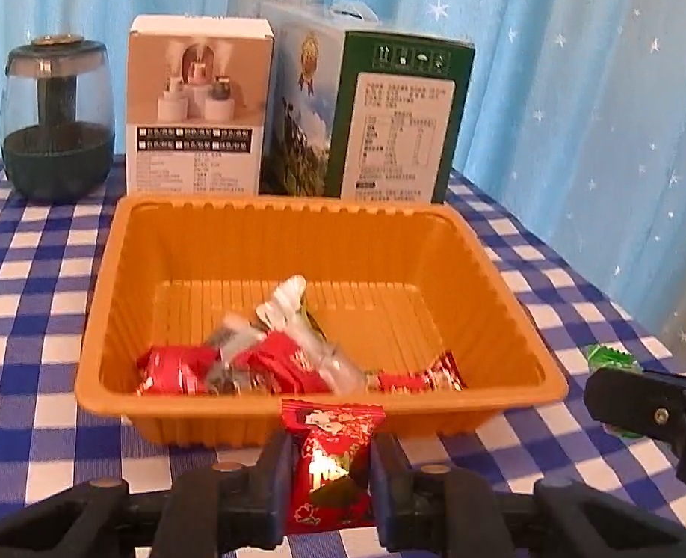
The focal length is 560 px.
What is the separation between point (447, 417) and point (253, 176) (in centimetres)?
32.0

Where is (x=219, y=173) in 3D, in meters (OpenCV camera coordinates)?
(-0.120, -0.103, 0.528)

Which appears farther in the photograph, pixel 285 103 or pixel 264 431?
pixel 285 103

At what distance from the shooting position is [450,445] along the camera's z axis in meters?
0.338

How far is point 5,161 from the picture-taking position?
1.619 feet

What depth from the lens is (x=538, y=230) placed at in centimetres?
91.9

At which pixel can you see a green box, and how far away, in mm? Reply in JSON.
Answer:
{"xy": [394, 120], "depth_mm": 466}

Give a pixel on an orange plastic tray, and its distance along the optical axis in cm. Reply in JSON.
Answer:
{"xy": [501, 295], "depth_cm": 37.4}

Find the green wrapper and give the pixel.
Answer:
[607,357]

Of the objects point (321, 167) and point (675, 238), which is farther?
point (675, 238)

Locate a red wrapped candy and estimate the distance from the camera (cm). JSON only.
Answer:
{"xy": [331, 471], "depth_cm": 13.2}

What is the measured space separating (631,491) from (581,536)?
0.310 meters

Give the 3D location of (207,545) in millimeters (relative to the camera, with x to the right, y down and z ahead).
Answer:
(-19, 37, 71)

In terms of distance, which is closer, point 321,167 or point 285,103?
point 321,167

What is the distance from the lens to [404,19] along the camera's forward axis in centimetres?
70.0

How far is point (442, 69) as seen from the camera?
45.5cm

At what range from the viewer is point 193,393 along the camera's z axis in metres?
0.272

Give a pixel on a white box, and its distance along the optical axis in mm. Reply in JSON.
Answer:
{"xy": [198, 108], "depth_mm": 489}

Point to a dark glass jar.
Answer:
[58, 123]

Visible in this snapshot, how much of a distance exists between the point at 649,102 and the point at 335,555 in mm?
837

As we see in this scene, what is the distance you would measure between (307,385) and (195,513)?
23.9 cm

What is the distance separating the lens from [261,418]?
28.6cm

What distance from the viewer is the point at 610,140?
823 mm
